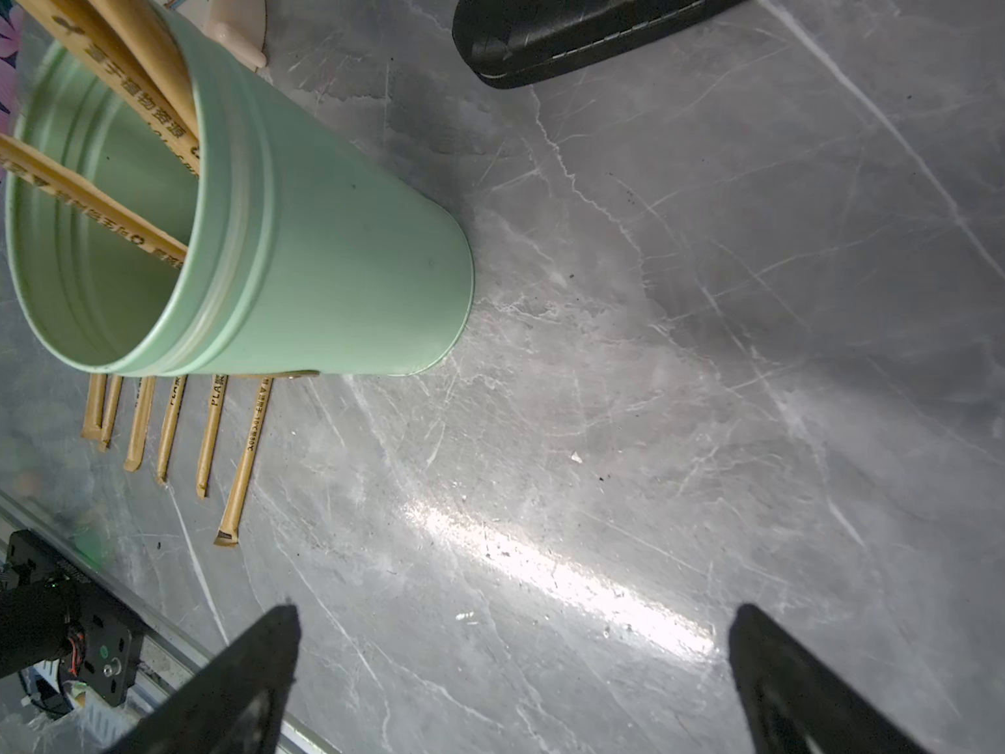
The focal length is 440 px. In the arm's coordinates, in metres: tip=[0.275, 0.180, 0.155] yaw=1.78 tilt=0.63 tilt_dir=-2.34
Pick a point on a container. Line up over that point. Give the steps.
Container: at (327, 272)
Going straight down, the gripper lands at: (606, 498)
Offset right in the image ≈ -0.079 m
Offset up in the image ≈ 0.088 m
Image right, in the arm's axes = (cos(yaw), sin(yaw)) = (cos(1.78), sin(1.78)) = (-0.208, 0.978)
Image up, in the arm's axes = (-sin(yaw), cos(yaw)) = (-0.978, -0.208)
Move = offset right × image right + offset up × image up = -0.079 × (-0.208, 0.978) + 0.088 × (-0.978, -0.208) = (-0.070, -0.096) m
New position = tip + move = (0.275, 0.180) + (-0.070, -0.096) = (0.205, 0.084) m
Distance to move = √((-0.070)² + (-0.096)²) = 0.119 m
Lined up before moving (within 0.02 m)? 0.119 ≥ 0.02, so no
